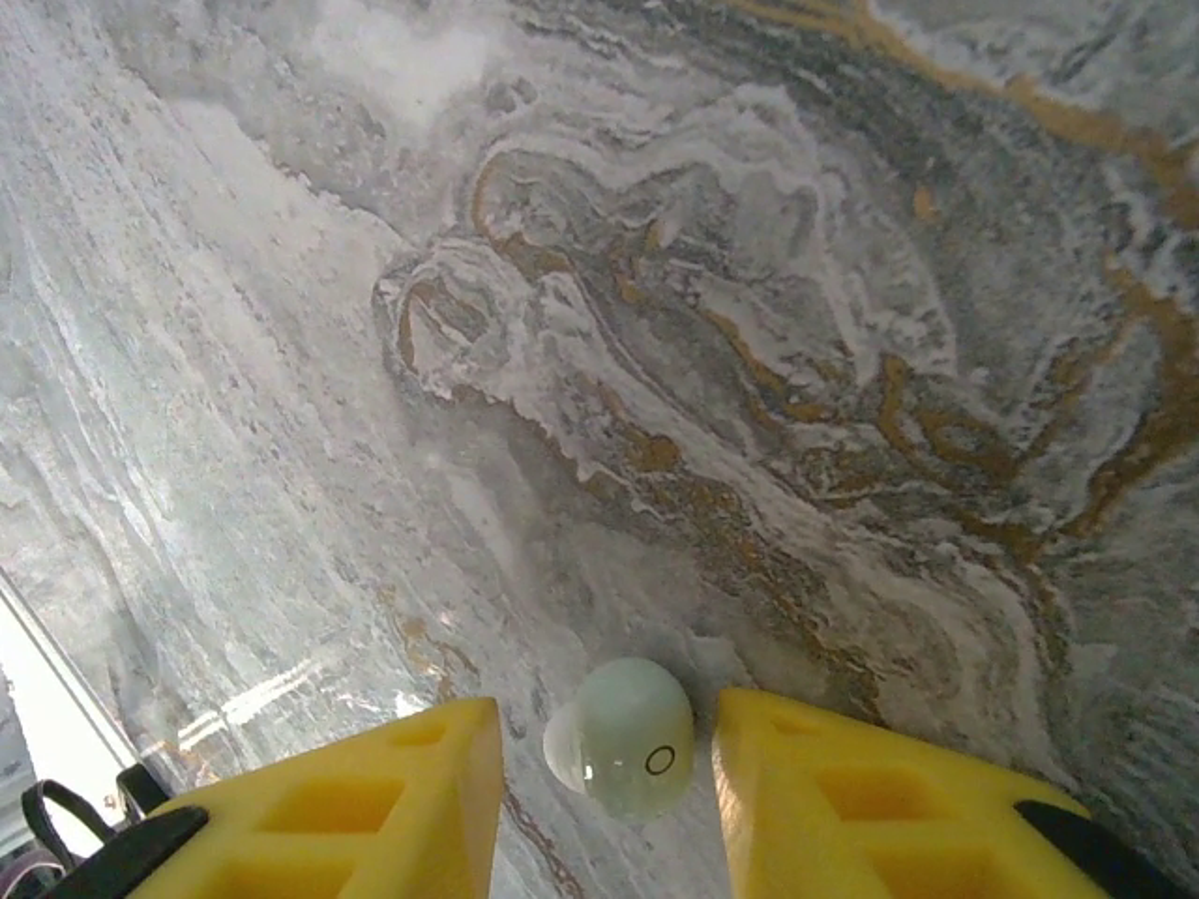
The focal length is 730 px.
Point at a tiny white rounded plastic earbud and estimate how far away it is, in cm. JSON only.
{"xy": [622, 736], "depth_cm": 8.9}
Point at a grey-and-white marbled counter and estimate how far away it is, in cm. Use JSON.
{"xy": [787, 338], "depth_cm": 7.3}
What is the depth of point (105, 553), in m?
0.249
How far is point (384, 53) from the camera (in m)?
0.094
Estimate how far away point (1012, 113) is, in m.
0.055
